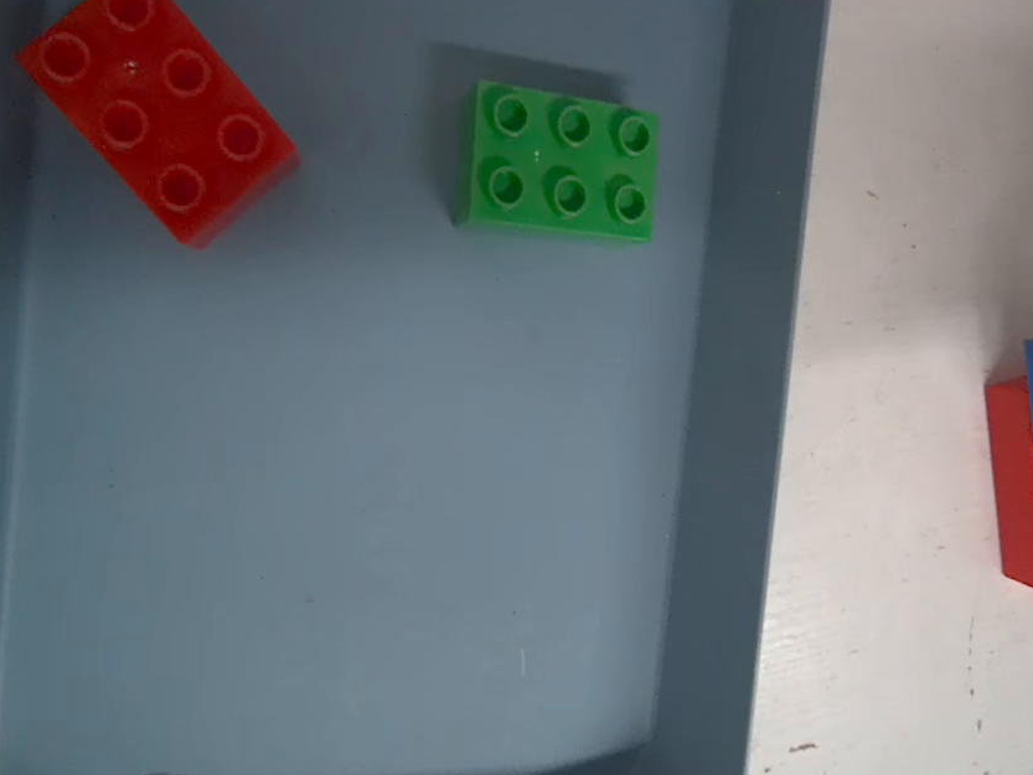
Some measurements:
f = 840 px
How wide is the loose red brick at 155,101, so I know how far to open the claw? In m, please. 0.031
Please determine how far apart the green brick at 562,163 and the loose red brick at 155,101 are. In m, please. 0.090
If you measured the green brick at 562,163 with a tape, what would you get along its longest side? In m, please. 0.050
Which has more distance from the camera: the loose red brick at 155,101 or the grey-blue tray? grey-blue tray
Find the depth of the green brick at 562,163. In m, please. 0.208
